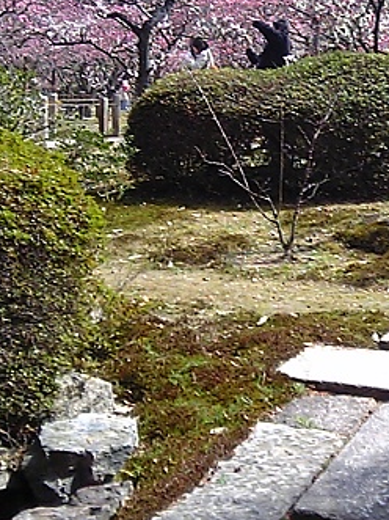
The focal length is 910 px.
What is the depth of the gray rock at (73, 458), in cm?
258.8
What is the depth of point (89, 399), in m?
3.01
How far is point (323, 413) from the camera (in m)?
3.02
